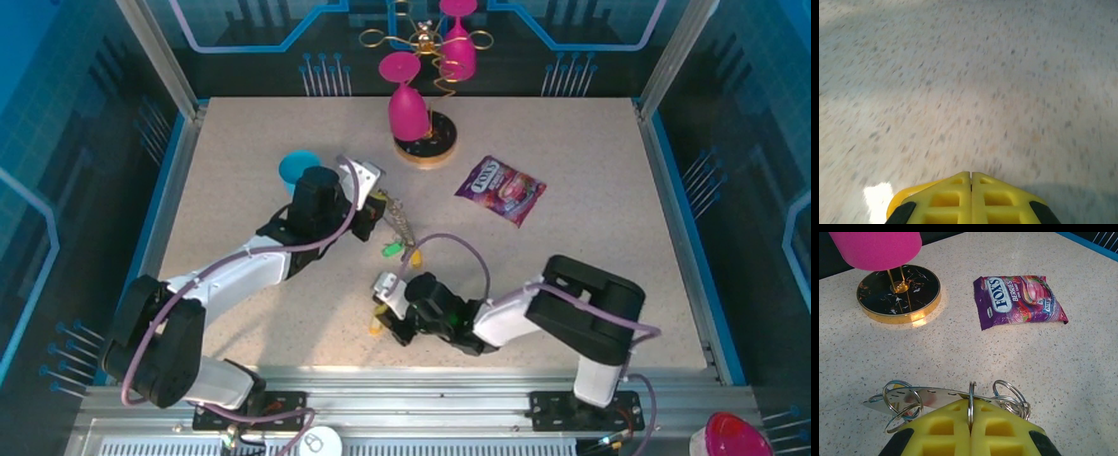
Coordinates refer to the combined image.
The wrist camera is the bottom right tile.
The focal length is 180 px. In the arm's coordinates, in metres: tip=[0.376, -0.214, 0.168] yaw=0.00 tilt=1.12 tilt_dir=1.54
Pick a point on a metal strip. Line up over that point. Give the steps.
Metal strip: at (926, 396)
Going straight down, the gripper lands at: (960, 450)
Offset right in the picture ≈ -0.026 m
Offset up in the picture ≈ 0.012 m
Picture right, in the arm's axes = (cos(yaw), sin(yaw)) = (cos(0.00), sin(0.00)) = (1.000, 0.000)
Picture up, in the arm's axes = (-sin(yaw), cos(yaw)) = (0.000, 1.000)
Move = offset right · picture right + offset up · picture up = -0.026 · (1.000, 0.000) + 0.012 · (0.000, 1.000) = (-0.026, 0.012) m
Target = tip + move = (0.376, -0.214) + (-0.026, 0.012) = (0.350, -0.202) m
Distance to move = √((-0.026)² + 0.012²) = 0.029 m
Lined up already (within 0.02 m)? 0.029 ≥ 0.02, so no
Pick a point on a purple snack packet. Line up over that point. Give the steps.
Purple snack packet: at (1018, 300)
Going straight down, the gripper lands at: (960, 450)
Offset right in the picture ≈ 0.095 m
Offset up in the picture ≈ 0.239 m
Picture right, in the arm's axes = (cos(yaw), sin(yaw)) = (cos(0.00), sin(0.00)) = (1.000, 0.000)
Picture up, in the arm's axes = (-sin(yaw), cos(yaw)) = (0.000, 1.000)
Move = offset right · picture right + offset up · picture up = 0.095 · (1.000, 0.000) + 0.239 · (0.000, 1.000) = (0.095, 0.239) m
Target = tip + move = (0.376, -0.214) + (0.095, 0.239) = (0.471, 0.025) m
Distance to move = √(0.095² + 0.239²) = 0.257 m
Lined up already (within 0.02 m)? 0.257 ≥ 0.02, so no
